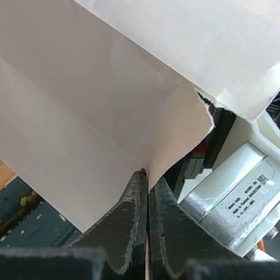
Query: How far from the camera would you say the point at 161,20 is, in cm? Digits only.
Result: 12.5
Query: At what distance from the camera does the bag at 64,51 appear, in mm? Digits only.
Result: 145
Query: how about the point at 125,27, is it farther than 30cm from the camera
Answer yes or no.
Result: no
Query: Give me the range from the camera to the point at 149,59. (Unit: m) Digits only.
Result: 0.120
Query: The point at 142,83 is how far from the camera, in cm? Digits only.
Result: 12.7
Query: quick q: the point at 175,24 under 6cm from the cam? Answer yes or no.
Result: no
